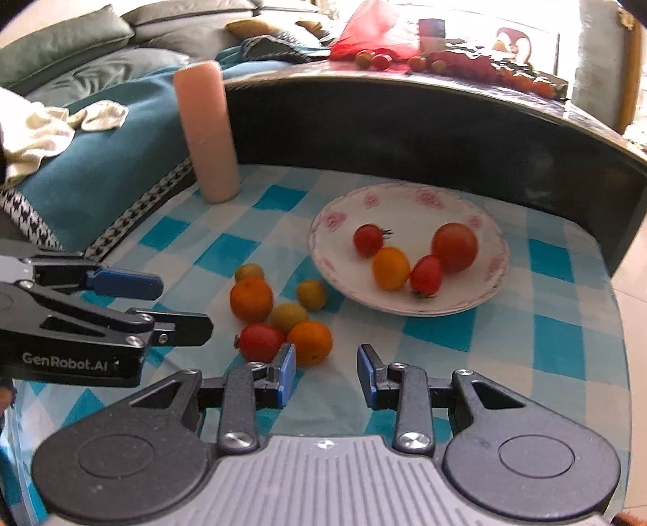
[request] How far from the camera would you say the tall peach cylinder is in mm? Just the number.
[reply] 309
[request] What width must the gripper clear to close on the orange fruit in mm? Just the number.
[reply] 31
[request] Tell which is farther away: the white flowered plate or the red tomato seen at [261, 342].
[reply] white flowered plate
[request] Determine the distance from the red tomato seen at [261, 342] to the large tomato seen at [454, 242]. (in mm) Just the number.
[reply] 173
